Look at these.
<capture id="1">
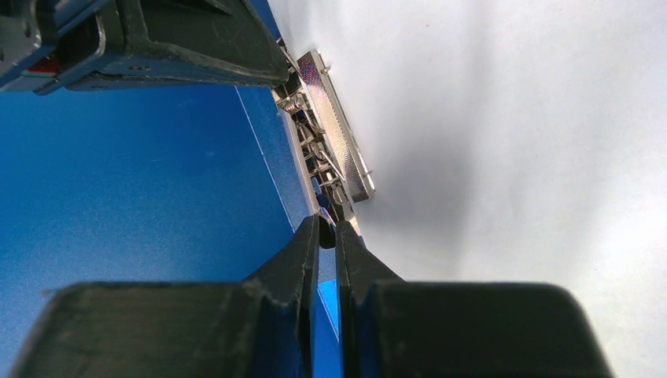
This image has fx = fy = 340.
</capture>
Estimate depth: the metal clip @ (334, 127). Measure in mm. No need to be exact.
149 mm.
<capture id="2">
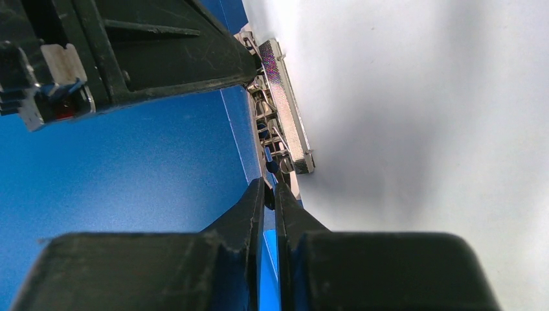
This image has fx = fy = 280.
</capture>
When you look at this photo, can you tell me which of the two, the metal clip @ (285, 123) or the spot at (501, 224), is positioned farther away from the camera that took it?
The metal clip @ (285, 123).
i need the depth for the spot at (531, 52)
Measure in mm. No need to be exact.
82 mm.
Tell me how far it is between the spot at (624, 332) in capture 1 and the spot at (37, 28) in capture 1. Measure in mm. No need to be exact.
196 mm.
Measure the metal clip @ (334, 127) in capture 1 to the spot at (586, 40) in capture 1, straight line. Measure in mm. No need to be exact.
93 mm.
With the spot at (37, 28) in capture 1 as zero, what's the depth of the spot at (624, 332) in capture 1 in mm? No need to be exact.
42 mm.
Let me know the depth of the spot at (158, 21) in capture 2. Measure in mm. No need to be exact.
117 mm.
